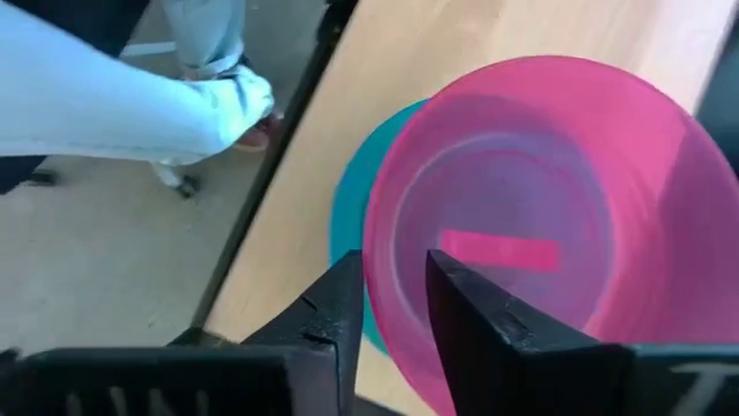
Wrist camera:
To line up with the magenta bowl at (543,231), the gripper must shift right.
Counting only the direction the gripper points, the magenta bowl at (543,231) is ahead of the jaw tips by 1.3 inches.
